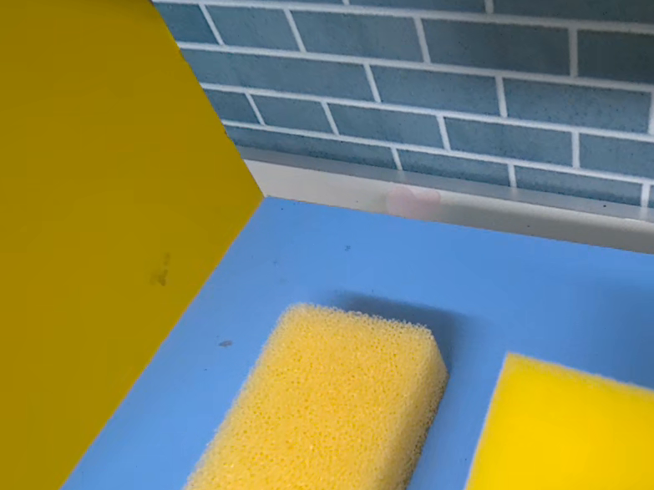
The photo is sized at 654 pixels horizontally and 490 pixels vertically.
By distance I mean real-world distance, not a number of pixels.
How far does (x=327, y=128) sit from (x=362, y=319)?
1.357ft

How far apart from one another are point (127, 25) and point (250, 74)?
1.176 feet

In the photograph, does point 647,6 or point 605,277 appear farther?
point 647,6

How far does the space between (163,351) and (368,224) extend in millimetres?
116

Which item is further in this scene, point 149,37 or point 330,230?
point 330,230

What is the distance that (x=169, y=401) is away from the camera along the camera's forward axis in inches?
11.10

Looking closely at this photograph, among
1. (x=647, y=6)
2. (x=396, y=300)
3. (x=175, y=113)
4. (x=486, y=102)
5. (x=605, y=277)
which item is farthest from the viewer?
(x=486, y=102)

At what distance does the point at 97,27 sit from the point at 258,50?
0.341m

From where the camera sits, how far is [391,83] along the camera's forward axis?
0.539 meters

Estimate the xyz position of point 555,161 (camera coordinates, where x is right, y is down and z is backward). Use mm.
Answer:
(202, -71, -487)

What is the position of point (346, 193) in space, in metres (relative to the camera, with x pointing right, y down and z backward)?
(0.024, -0.043, -0.573)

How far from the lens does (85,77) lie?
27.0 cm

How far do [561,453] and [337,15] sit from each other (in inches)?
18.80

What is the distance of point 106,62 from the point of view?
0.910ft

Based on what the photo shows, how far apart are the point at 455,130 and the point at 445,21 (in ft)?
0.315

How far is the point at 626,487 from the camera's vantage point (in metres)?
0.084

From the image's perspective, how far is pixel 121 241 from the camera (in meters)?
0.288

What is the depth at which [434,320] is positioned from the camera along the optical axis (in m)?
0.255

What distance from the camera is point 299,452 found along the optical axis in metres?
0.206

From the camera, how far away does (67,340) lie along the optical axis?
0.270 m

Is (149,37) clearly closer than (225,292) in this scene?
Yes

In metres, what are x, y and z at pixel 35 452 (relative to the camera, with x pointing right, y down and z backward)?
(-0.114, 0.081, -0.263)

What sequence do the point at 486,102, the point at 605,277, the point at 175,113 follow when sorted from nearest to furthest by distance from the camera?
the point at 605,277, the point at 175,113, the point at 486,102
